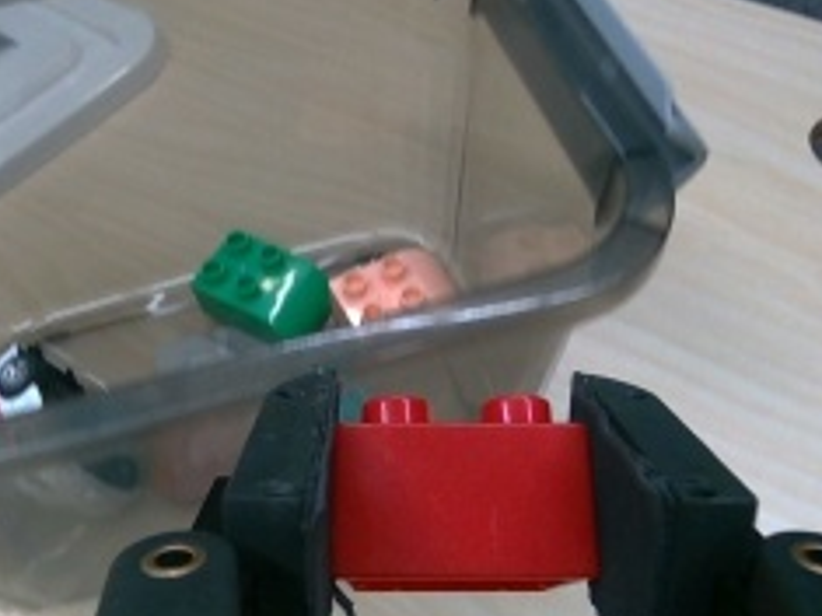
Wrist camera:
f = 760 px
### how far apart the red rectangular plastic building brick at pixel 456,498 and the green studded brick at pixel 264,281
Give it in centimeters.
The actual distance between the red rectangular plastic building brick at pixel 456,498 and the green studded brick at pixel 264,281 is close to 21.7 cm.

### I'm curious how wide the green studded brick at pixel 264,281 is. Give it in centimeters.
A grasp on the green studded brick at pixel 264,281 requires a jaw opening of about 3.6 cm.

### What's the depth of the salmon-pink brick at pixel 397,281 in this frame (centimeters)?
Seen from the camera, the salmon-pink brick at pixel 397,281 lies at a depth of 29.0 cm.

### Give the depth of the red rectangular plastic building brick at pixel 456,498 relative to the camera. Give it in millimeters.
The red rectangular plastic building brick at pixel 456,498 lies at roughly 93 mm from the camera.

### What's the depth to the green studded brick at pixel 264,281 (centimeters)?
The distance between the lens and the green studded brick at pixel 264,281 is 29.6 cm.

